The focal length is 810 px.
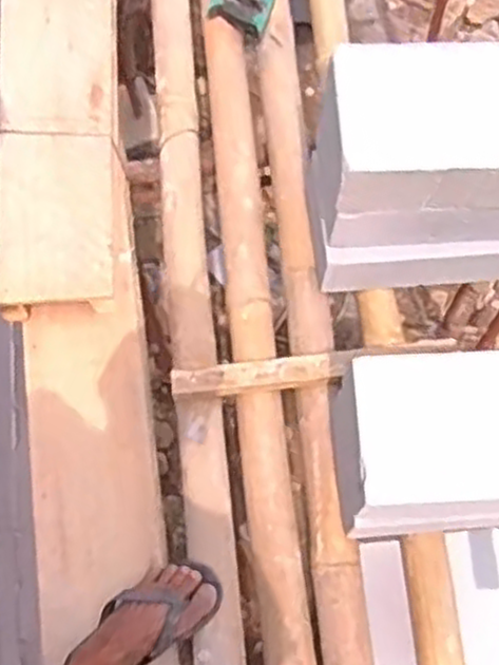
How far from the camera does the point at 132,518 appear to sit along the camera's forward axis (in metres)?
1.17

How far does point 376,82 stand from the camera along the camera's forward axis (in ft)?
3.54

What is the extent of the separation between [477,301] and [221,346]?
1815mm

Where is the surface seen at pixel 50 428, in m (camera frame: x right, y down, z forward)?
(-0.290, 0.142, 1.184)

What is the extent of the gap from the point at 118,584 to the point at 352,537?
34.0cm

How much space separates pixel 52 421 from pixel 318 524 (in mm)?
413

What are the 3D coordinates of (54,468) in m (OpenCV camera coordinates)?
(-0.281, 0.198, 1.170)

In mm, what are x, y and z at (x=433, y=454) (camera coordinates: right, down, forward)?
(237, 158, 1023)

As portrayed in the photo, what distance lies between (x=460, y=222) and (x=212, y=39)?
0.58 meters

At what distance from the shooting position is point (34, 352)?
1244 millimetres

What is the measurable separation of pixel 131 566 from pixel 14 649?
0.75m

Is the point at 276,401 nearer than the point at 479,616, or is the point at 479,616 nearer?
the point at 276,401

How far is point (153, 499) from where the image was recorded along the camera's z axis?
1188 mm

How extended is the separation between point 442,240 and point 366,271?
122 mm

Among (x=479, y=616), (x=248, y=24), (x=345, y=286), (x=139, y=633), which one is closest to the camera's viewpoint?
(x=139, y=633)

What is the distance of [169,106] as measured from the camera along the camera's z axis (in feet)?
4.64

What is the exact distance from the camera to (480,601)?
6.195ft

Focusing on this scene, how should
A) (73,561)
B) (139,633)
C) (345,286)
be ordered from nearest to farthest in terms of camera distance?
(139,633) < (73,561) < (345,286)

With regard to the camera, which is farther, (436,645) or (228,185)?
(228,185)

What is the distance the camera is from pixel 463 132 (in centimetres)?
106.9

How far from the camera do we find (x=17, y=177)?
4.173 ft

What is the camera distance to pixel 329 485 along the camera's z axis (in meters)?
1.14

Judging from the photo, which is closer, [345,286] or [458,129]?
[458,129]
